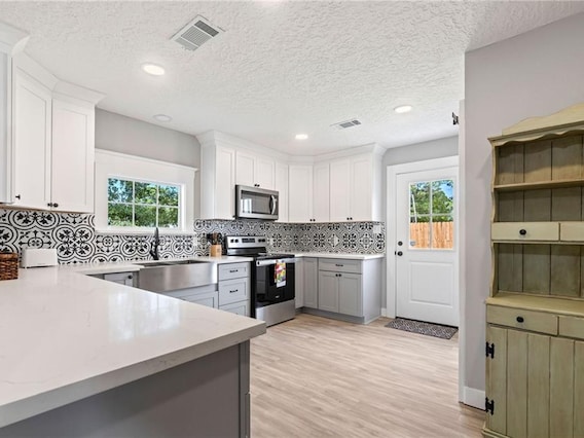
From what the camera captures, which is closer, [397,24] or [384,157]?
[397,24]

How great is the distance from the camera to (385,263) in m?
4.58

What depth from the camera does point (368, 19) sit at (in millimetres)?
1810

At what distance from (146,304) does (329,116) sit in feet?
8.88

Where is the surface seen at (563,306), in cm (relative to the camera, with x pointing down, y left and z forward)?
(46, -143, 168)

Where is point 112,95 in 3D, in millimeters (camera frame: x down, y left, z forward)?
(-1101, 1595, 2791)

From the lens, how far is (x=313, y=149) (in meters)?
4.64

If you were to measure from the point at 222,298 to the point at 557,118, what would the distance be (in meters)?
3.17

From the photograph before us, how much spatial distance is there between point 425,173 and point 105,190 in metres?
3.82

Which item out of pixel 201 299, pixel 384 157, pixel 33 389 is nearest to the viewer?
pixel 33 389

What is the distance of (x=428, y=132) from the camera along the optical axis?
152 inches

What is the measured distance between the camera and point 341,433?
1.85 meters

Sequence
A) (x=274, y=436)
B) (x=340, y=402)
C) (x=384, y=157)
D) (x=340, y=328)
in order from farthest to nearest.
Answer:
(x=384, y=157)
(x=340, y=328)
(x=340, y=402)
(x=274, y=436)

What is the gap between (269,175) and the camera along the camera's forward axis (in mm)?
4598

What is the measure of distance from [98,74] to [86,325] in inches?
87.7

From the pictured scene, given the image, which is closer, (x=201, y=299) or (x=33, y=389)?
(x=33, y=389)

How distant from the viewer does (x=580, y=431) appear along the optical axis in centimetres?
154

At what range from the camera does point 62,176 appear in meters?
2.57

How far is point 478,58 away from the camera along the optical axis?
2.16m

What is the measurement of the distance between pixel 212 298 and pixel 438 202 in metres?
3.06

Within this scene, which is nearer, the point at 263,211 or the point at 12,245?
the point at 12,245

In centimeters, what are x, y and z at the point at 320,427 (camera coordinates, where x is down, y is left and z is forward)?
(126, -17, 191)

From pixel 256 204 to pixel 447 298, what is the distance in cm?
274
